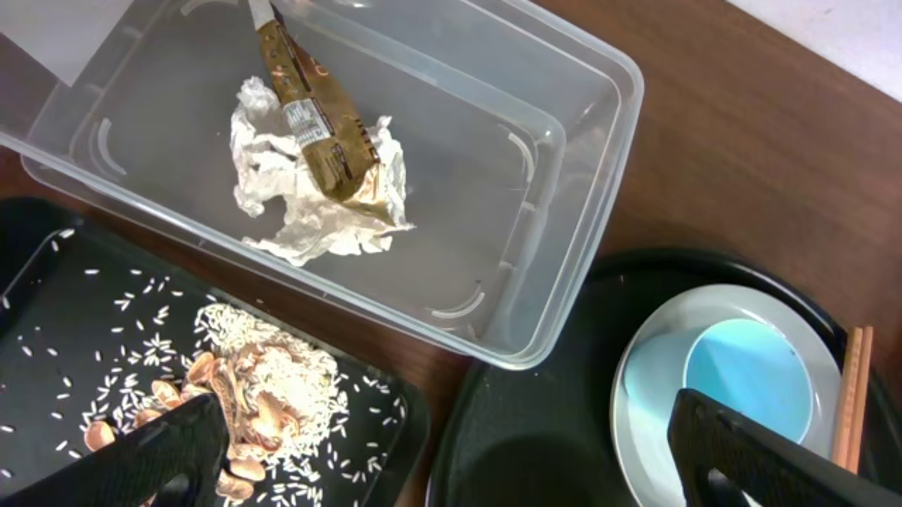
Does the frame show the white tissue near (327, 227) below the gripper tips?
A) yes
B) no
B) no

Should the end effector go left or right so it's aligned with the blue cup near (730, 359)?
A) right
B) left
A) right

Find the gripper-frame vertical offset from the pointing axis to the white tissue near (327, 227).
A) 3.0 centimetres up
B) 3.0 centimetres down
B) 3.0 centimetres down

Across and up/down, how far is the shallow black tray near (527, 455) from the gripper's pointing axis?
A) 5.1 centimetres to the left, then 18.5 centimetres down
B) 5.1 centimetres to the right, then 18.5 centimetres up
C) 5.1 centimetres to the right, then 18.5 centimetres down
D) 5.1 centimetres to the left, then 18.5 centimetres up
C) 5.1 centimetres to the right, then 18.5 centimetres down

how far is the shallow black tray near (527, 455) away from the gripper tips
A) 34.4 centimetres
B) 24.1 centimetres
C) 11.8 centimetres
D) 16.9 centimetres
B) 24.1 centimetres

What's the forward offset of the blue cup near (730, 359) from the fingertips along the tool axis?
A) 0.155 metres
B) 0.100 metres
A) 0.155 metres

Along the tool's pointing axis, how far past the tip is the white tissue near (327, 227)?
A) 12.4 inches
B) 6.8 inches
B) 6.8 inches

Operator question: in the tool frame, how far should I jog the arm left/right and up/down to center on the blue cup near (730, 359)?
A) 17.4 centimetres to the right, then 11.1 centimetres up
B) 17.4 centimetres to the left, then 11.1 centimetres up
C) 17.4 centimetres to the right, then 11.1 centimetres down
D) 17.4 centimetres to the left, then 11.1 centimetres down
C) 17.4 centimetres to the right, then 11.1 centimetres down

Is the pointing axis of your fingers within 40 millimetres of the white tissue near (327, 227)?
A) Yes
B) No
B) No

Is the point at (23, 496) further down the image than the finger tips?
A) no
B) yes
B) yes

